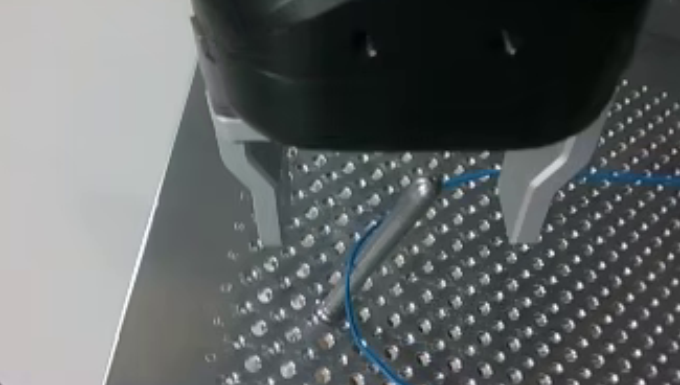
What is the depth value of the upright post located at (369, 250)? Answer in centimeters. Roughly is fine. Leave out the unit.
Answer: 29
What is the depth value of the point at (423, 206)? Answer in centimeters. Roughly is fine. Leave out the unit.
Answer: 25
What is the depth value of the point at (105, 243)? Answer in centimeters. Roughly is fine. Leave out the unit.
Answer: 36
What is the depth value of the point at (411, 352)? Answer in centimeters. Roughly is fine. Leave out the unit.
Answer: 38
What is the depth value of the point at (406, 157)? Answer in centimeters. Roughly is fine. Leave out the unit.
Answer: 45
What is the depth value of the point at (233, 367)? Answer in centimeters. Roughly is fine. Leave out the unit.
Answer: 35
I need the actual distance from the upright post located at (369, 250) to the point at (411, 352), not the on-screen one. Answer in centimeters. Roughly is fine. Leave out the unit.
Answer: 11
